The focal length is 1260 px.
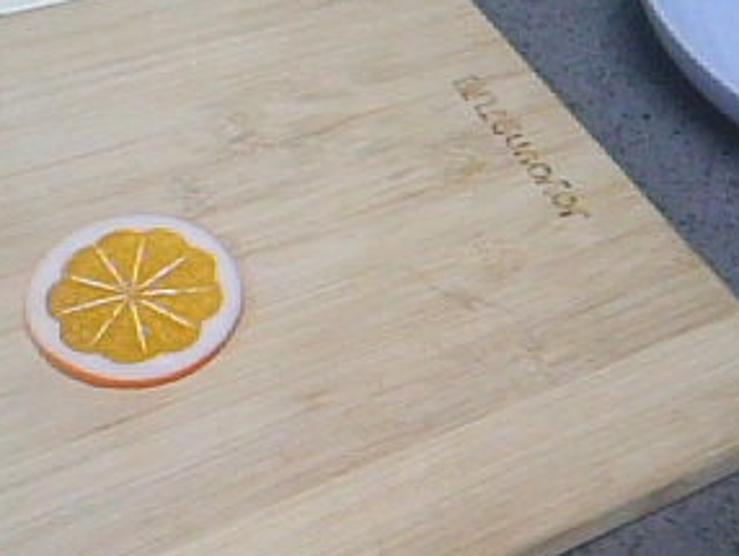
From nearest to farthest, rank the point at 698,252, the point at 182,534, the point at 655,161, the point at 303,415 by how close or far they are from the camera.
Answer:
the point at 182,534
the point at 303,415
the point at 698,252
the point at 655,161

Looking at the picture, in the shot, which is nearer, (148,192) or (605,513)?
(605,513)

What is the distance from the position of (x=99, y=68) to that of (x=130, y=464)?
0.491 ft

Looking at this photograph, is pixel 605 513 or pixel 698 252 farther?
pixel 698 252

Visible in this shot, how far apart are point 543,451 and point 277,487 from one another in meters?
0.069

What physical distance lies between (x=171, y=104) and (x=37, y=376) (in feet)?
0.359

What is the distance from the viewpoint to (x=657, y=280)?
1.199 feet

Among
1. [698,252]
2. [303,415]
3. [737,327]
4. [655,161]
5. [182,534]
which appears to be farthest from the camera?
[655,161]

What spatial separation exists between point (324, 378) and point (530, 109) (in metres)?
0.128

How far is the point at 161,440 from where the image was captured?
0.319 meters

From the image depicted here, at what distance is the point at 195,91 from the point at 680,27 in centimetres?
17.7

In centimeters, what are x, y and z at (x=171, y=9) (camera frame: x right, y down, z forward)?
(-6.8, -9.2, 43.1)

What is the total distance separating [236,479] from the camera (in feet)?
1.030

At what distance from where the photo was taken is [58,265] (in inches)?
13.70

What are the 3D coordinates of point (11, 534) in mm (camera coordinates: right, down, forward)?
(-83, 59, 299)

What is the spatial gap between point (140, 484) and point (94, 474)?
0.012 metres

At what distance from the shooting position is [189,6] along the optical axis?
43.3cm

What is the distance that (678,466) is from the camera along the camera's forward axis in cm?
32.6

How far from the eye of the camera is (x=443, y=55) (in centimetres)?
42.6

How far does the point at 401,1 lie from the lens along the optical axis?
1.458 feet

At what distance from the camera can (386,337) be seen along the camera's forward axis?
0.346 metres

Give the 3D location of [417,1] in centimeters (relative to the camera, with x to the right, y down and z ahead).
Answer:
(1.7, -9.8, 44.5)

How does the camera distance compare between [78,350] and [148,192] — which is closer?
[78,350]
